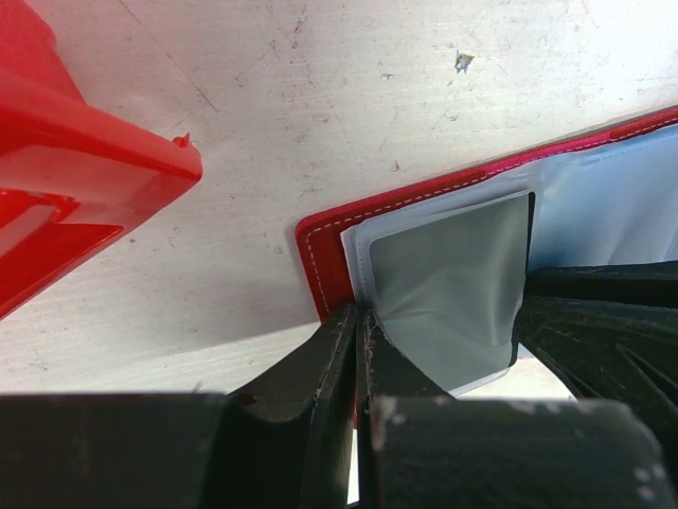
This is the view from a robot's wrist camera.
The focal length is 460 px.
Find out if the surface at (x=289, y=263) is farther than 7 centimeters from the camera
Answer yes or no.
Yes.
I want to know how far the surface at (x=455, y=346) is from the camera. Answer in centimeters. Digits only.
16.8
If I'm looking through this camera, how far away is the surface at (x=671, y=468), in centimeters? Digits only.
12.8
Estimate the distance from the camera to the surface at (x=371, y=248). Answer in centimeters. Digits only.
13.5
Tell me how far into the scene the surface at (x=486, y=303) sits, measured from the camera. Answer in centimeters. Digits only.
16.1
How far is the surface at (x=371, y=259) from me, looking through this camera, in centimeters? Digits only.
13.8
